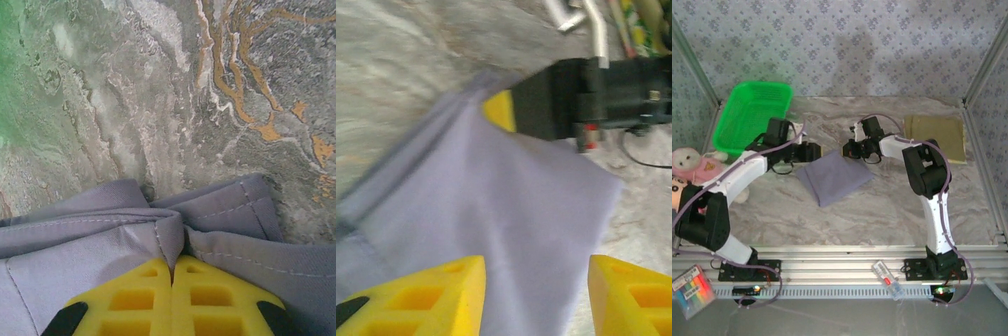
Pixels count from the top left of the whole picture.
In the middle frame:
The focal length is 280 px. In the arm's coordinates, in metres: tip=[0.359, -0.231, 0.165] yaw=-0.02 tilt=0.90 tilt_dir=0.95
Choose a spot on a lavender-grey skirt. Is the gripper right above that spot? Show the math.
Lavender-grey skirt: at (515, 208)
Spot straight below the gripper: (426, 253)
Gap right in the picture ≈ 0.070 m
Gap up in the picture ≈ 0.037 m
Picture right, in the arm's axes = (cos(yaw), sin(yaw)) = (cos(-0.02), sin(-0.02)) = (1.000, -0.020)
Picture up, in the arm's axes = (-sin(yaw), cos(yaw)) = (0.020, 1.000)
Move = gap right × picture right + gap up × picture up = 0.070 × (1.000, -0.020) + 0.037 × (0.020, 1.000) = (0.071, 0.036) m
New position = tip + move = (0.359, -0.231) + (0.071, 0.036) = (0.430, -0.195) m
Length of the move = √(0.071² + 0.036²) = 0.080 m
Lined up (within 0.02 m)? 0.080 ≥ 0.02, so no
